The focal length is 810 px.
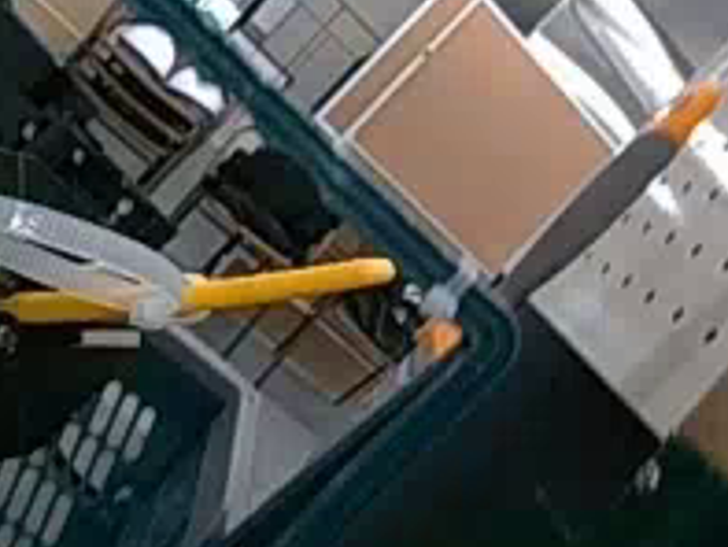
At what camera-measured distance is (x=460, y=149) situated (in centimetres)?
388.0

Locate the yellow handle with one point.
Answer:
(293, 286)

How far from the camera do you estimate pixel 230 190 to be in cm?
327.7

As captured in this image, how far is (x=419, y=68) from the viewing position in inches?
147.98

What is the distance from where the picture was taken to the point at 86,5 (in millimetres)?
3160

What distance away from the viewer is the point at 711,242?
357mm

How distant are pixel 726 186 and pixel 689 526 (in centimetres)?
28.7

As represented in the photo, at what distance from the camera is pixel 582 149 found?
391.0cm

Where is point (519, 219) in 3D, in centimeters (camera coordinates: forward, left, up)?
(400.1, -78.7, 26.9)

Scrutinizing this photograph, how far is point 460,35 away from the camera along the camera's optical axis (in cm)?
372.3

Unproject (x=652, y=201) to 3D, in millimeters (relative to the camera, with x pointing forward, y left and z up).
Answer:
(442, -164, 41)

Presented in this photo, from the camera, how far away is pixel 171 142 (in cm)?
326.1
